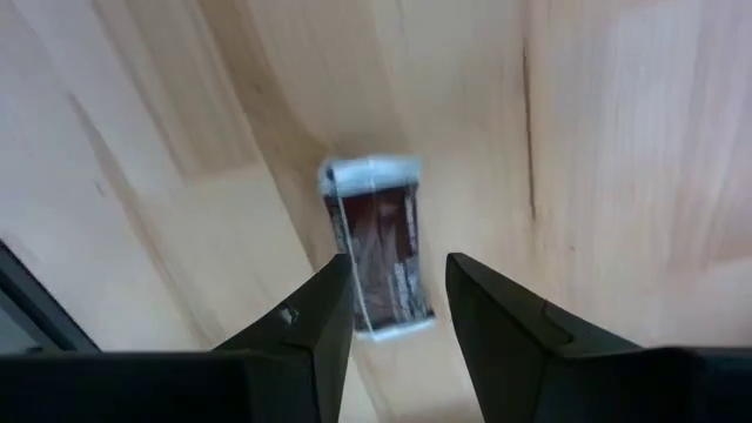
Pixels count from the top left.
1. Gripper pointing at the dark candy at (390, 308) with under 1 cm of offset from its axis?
no
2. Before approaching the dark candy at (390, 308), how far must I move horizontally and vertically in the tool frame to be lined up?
0.5 cm to the left, 2.6 cm down
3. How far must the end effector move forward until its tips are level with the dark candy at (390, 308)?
2.0 cm
